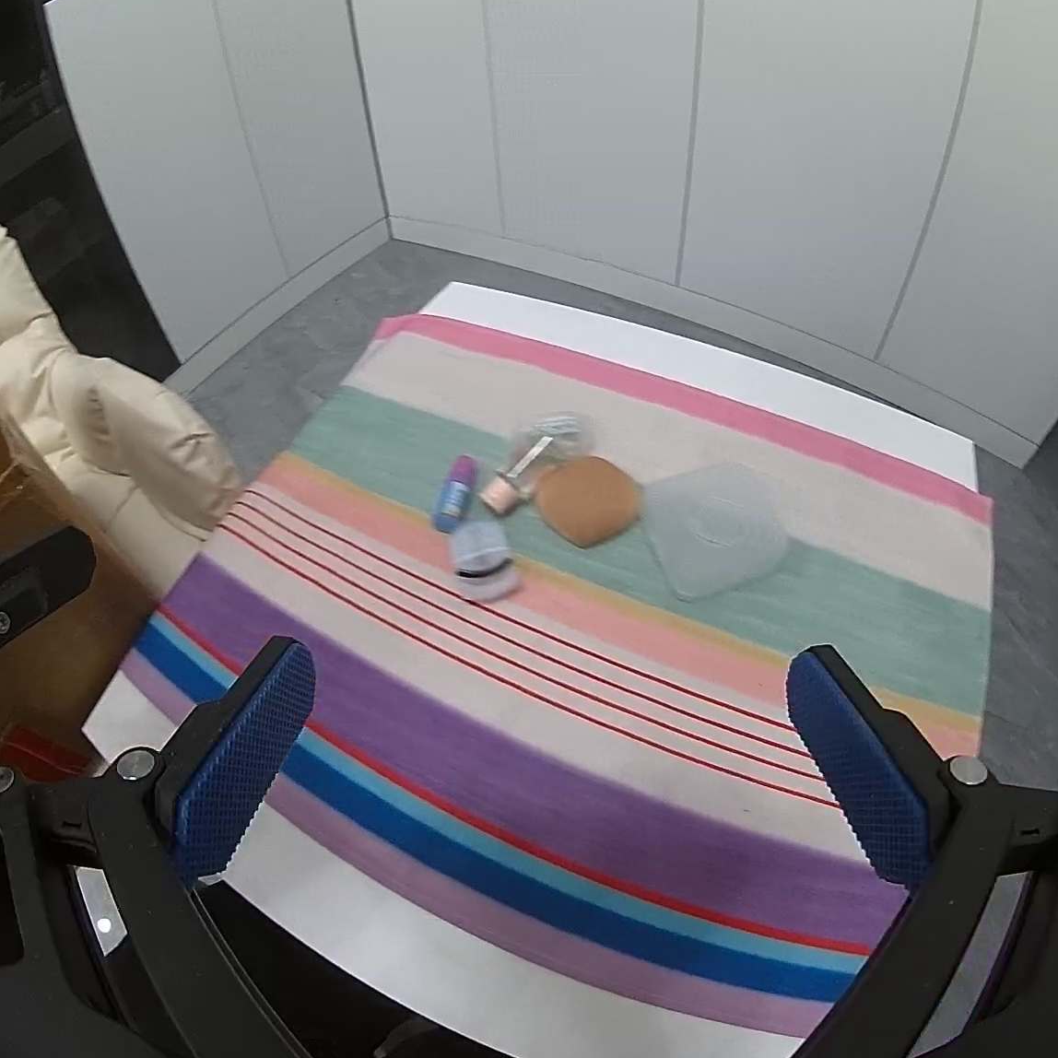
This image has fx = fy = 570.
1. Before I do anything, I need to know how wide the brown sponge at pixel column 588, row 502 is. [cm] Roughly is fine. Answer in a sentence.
The brown sponge at pixel column 588, row 502 is approximately 6 cm in width.
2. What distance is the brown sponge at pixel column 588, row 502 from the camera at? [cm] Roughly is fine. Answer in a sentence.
The brown sponge at pixel column 588, row 502 is at a depth of 37 cm.
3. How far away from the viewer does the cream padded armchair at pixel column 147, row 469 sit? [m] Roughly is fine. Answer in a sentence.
The distance from the camera to the cream padded armchair at pixel column 147, row 469 is 0.40 m.
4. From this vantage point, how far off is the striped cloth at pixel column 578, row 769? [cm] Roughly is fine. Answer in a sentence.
Relative to the camera, the striped cloth at pixel column 578, row 769 sits at a depth of 28 cm.
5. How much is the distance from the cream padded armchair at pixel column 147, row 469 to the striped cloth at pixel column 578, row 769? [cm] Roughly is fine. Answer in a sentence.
The Euclidean distance from the cream padded armchair at pixel column 147, row 469 to the striped cloth at pixel column 578, row 769 measures 42 cm.
